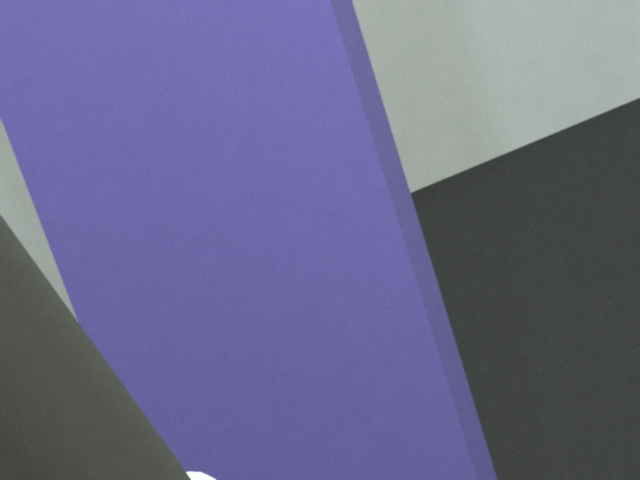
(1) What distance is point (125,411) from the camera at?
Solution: 59 centimetres
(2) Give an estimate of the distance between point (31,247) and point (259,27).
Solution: 136 centimetres
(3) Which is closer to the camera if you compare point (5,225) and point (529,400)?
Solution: Point (5,225)
